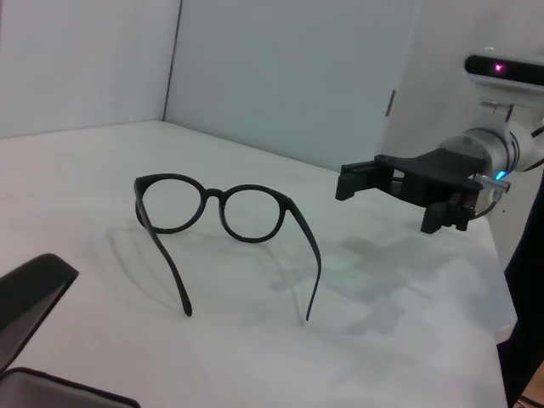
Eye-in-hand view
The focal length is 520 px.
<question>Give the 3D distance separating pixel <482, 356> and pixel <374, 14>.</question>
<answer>Around 60.2 cm.</answer>
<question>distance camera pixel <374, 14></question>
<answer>Pixel <374, 14> sits about 82.4 cm away.</answer>
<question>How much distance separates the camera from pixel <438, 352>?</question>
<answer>Roughly 37.9 cm.</answer>
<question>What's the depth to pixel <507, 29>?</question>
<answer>Around 168.2 cm.</answer>
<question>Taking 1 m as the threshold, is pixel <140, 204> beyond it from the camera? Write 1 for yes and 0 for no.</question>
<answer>0</answer>
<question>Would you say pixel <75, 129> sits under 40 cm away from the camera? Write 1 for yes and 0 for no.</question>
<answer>0</answer>
